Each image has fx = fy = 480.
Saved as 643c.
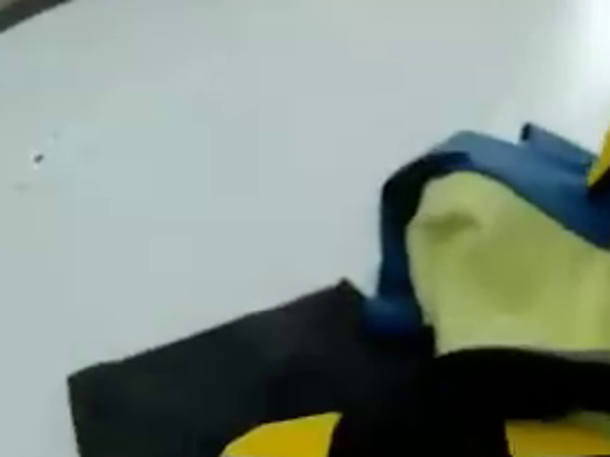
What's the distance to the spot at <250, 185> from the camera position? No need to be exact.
Approximately 294 millimetres.
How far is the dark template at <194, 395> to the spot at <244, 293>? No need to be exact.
I get 60 millimetres.
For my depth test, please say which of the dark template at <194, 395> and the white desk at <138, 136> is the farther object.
Looks like the white desk.
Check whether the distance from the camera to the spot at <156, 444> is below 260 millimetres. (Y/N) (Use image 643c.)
Y
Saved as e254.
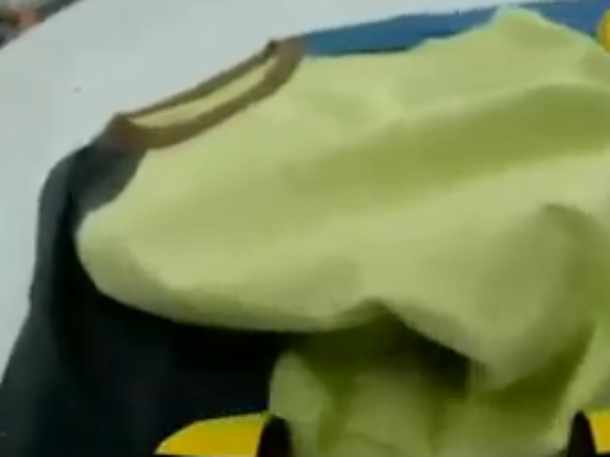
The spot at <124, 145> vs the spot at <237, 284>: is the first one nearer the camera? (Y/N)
N
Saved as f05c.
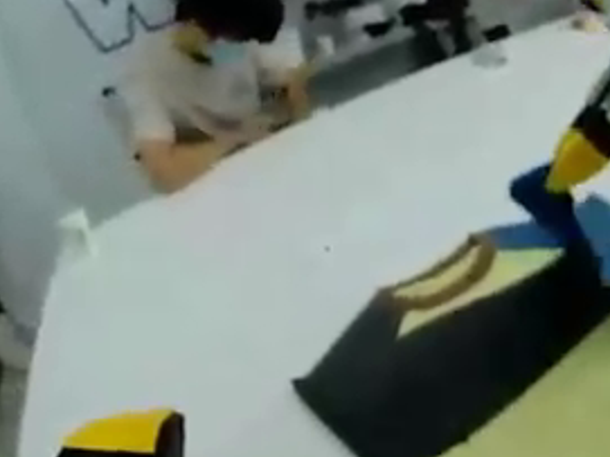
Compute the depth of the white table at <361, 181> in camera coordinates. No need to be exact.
Its depth is about 753 millimetres.
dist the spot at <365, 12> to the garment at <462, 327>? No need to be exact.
~2451 millimetres
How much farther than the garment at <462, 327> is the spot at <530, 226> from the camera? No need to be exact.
About 85 millimetres further away.
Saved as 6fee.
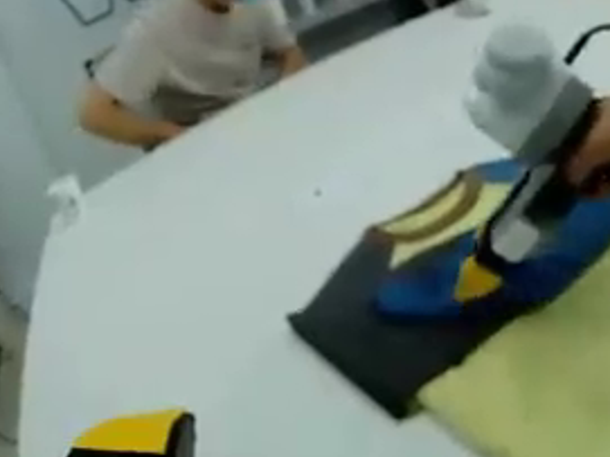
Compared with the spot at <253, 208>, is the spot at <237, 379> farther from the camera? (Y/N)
N
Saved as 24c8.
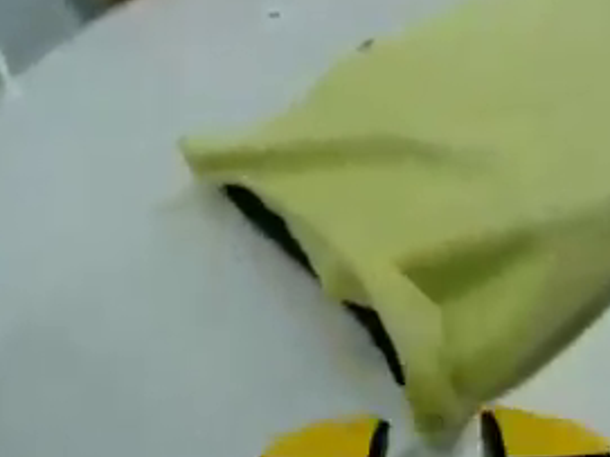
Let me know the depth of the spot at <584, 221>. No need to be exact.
Roughly 139 millimetres from the viewpoint.
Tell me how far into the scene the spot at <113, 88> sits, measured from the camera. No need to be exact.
456 millimetres.
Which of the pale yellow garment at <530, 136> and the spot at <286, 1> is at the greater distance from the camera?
That's the spot at <286, 1>.
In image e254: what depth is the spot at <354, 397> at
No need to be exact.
Depth: 131 millimetres.
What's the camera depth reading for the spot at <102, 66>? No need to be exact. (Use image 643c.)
486 millimetres.
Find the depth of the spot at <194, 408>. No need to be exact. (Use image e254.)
Maybe 143 millimetres.
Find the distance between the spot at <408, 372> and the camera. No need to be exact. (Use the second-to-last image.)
The camera is 333 millimetres from the spot at <408, 372>.
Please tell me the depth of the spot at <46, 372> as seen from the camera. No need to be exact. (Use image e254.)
It's 164 millimetres away.
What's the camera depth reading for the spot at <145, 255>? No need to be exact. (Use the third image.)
Estimated at 812 millimetres.
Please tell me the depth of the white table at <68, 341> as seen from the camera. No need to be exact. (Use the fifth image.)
Around 226 millimetres.
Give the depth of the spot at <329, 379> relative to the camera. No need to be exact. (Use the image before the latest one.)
It's 370 millimetres away.
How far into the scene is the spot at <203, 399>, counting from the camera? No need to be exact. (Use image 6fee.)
406 millimetres.
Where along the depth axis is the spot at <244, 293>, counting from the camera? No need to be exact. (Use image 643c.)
Close to 229 millimetres.
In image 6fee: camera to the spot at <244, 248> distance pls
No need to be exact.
The camera is 582 millimetres from the spot at <244, 248>.
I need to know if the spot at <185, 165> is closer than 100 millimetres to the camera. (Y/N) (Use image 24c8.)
N
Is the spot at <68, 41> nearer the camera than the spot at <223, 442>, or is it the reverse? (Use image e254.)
Closer: the spot at <223, 442>
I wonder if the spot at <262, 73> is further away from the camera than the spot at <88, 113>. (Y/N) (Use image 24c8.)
N
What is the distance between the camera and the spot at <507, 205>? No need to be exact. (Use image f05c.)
Estimated at 541 millimetres.
